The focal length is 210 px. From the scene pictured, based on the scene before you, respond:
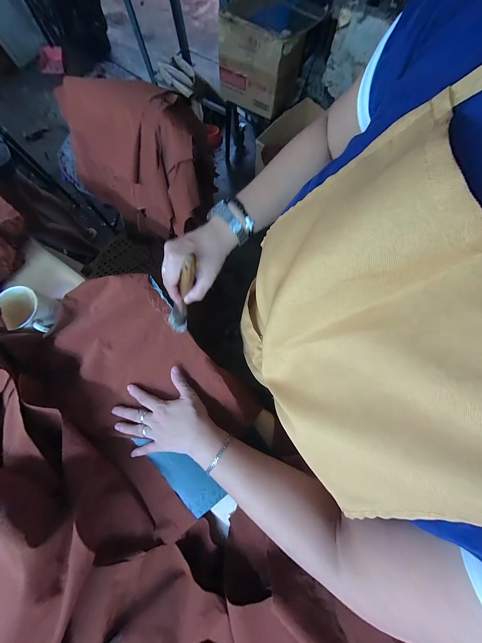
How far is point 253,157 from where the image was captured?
4.720 ft

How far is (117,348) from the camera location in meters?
0.387

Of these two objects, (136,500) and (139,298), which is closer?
(136,500)

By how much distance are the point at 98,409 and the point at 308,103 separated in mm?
1561

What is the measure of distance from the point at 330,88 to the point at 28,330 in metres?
1.458

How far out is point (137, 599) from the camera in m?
0.273

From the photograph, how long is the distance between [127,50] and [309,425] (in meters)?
2.924

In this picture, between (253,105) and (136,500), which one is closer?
(136,500)

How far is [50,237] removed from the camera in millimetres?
1021

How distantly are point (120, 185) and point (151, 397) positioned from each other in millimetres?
705

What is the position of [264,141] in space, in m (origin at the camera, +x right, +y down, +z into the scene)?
(0.113, -0.873, 1.042)

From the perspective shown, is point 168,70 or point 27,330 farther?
point 168,70

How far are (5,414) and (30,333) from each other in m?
0.131

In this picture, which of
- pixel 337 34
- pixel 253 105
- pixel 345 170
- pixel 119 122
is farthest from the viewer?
pixel 253 105

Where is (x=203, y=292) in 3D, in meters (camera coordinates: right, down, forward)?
(-0.057, -0.044, 0.326)

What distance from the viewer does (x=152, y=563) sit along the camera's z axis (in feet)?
0.961

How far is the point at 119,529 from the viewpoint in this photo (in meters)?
0.295

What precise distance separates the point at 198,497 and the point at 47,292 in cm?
51.4

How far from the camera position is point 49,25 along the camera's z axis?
149.3 centimetres

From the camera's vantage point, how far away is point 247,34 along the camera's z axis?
2.843 ft

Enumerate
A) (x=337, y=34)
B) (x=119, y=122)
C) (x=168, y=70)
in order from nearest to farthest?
1. (x=119, y=122)
2. (x=337, y=34)
3. (x=168, y=70)

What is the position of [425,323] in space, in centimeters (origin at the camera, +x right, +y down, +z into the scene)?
(10.3, 0.1, 11.9)

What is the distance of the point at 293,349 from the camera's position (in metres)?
0.194
